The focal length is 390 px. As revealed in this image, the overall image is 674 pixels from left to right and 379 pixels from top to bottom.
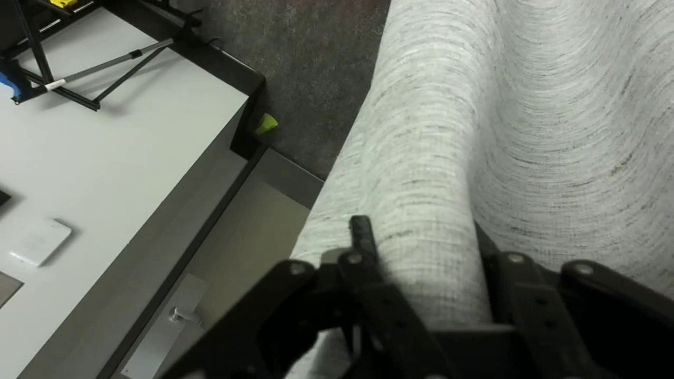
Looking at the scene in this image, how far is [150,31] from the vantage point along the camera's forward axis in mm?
1699

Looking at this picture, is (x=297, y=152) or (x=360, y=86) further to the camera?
(x=297, y=152)

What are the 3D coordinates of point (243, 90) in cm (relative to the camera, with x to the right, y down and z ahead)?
(-43.1, -45.3, 175.8)

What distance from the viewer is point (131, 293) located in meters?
1.499

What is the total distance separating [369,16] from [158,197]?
101.9 cm

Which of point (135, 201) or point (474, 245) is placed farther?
point (135, 201)

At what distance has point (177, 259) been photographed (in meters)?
1.725

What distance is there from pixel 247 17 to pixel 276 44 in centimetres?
15.4

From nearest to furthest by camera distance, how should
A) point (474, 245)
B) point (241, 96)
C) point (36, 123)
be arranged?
1. point (474, 245)
2. point (36, 123)
3. point (241, 96)

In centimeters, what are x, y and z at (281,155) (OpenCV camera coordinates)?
(-32.0, -19.7, 218.9)

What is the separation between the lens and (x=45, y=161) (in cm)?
130.3

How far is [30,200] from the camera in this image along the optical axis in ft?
4.046

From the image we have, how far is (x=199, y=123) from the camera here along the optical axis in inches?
63.32

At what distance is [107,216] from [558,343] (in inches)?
58.09

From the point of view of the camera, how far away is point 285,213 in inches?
81.59

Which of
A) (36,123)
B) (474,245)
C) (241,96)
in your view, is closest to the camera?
(474,245)

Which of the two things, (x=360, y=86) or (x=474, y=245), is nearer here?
(x=474, y=245)

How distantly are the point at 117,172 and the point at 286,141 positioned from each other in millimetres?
887

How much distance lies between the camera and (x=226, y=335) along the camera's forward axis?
0.300ft

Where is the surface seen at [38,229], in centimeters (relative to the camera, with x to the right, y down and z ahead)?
(-93.7, 12.4, 120.7)

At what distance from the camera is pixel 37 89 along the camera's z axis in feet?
4.384

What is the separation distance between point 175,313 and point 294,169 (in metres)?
0.971

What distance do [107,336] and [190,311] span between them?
30.1 cm
